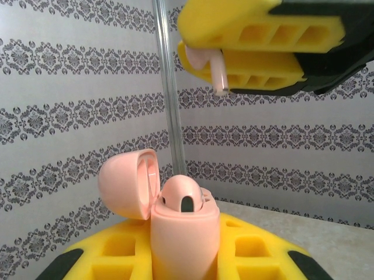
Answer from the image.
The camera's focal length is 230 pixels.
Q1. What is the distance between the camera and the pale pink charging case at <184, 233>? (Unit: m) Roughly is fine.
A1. 0.06 m

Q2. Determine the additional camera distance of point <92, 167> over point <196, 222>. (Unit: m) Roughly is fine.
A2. 0.55 m

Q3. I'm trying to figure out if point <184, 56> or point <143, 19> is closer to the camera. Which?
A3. Point <184, 56>

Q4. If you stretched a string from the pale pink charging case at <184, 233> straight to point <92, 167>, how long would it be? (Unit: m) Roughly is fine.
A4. 0.60 m

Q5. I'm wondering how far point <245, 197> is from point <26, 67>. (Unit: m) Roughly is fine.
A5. 0.71 m

